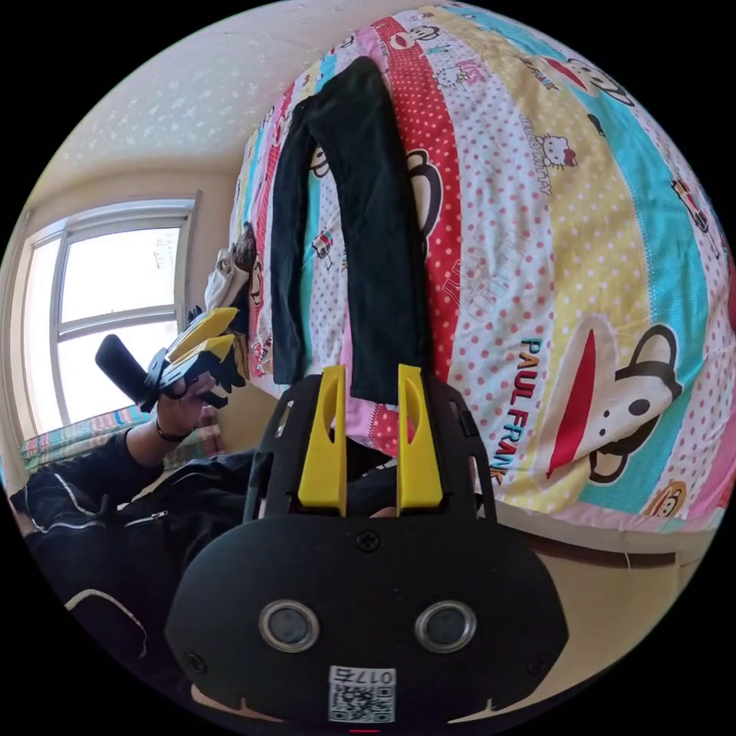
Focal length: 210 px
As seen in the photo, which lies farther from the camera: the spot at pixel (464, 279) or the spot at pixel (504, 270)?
the spot at pixel (464, 279)
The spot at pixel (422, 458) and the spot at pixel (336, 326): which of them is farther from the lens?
the spot at pixel (336, 326)
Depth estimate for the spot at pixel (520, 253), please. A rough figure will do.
16cm
